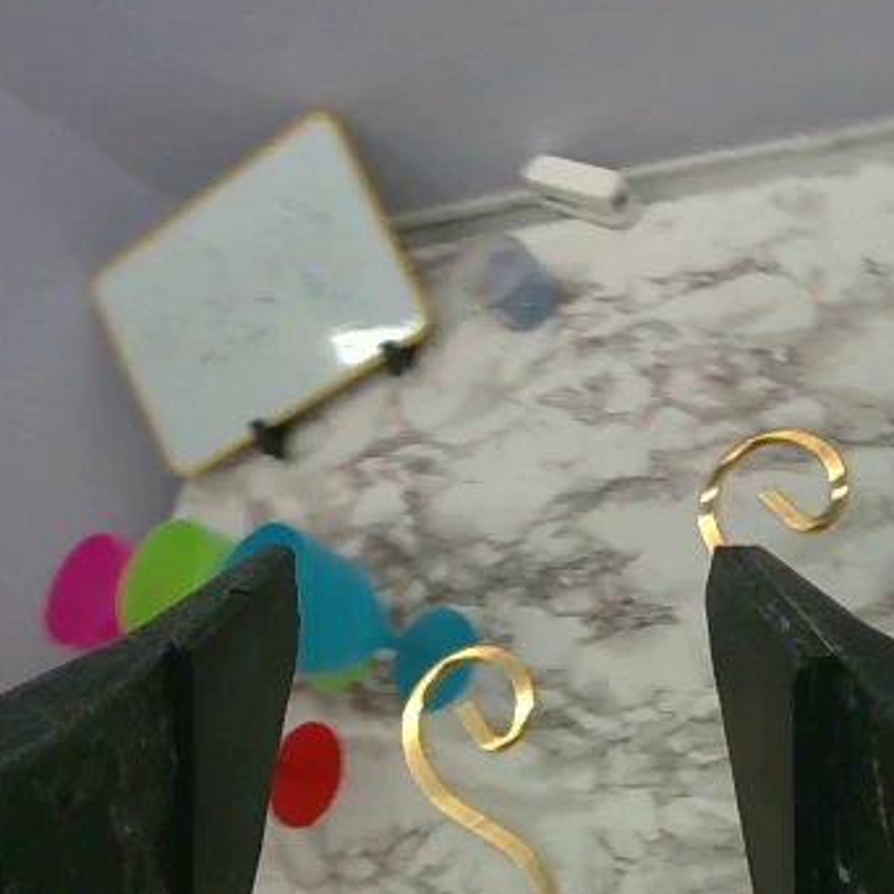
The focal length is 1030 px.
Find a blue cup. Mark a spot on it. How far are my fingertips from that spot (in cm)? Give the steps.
Where the fingertips would meet: at (504, 560), depth ≈ 14.9 cm
Blue cup: at (341, 610), depth ≈ 60.8 cm
Forward = object depth - fingertip depth = 60.8 - 14.9 = 45.9 cm
Right of the fingertips ≈ -11.7 cm
Down from the fingertips ≈ 8.6 cm
Distance = sqrt(forward^2 + right^2 + down^2) = sqrt(45.9^2 + (-11.7)^2 + 8.6^2) = 48.1 cm
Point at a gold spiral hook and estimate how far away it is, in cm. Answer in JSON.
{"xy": [798, 521], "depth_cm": 61.1}
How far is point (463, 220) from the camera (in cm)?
92.2
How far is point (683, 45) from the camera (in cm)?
69.8
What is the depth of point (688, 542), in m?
0.652
